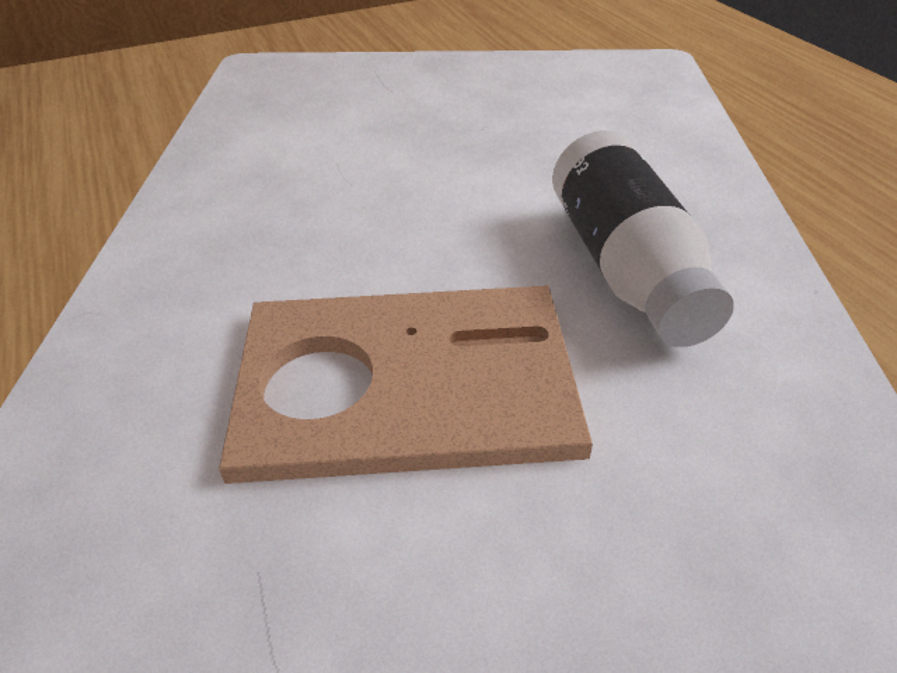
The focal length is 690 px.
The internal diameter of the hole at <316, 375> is 4 cm.
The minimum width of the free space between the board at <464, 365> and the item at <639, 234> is 2 cm.
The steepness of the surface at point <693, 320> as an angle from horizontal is 90°.
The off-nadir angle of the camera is 46°.
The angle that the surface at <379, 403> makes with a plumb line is 90°.
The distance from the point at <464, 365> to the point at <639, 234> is 9 cm.
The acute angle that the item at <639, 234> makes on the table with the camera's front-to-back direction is 11°.
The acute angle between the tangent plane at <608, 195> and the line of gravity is 52°.
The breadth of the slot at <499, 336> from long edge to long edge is 1 cm.
